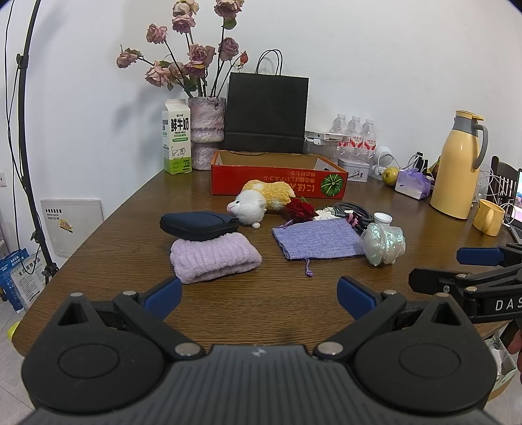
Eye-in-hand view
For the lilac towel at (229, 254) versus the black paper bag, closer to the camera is the lilac towel.
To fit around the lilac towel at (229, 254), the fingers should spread 4.5cm.
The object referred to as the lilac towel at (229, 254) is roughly 10.4cm long.
